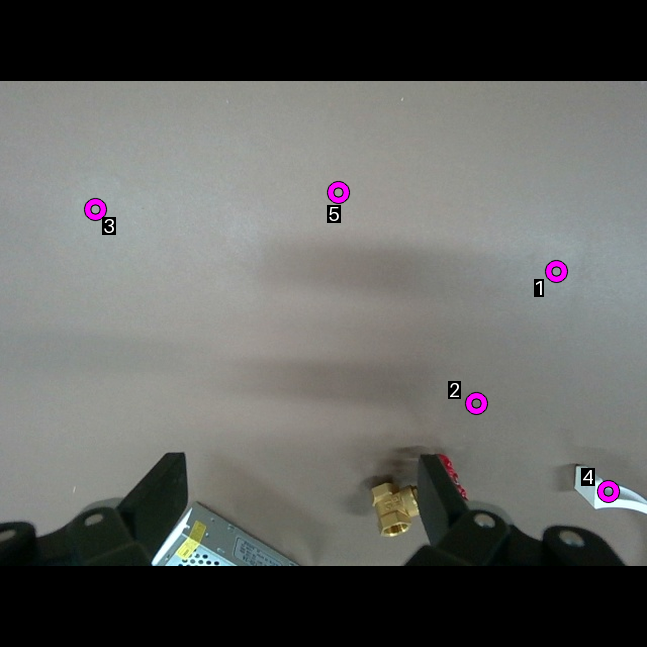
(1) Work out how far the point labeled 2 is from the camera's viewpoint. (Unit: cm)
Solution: around 32.8 cm
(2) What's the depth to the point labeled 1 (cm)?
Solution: around 30.9 cm
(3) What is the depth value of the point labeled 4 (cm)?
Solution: around 33.7 cm
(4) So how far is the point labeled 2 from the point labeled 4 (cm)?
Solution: around 14.2 cm
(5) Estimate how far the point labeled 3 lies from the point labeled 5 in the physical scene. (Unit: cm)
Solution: around 17.8 cm
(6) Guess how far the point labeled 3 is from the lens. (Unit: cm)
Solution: around 28.2 cm
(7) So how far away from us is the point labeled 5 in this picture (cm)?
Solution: around 28.9 cm
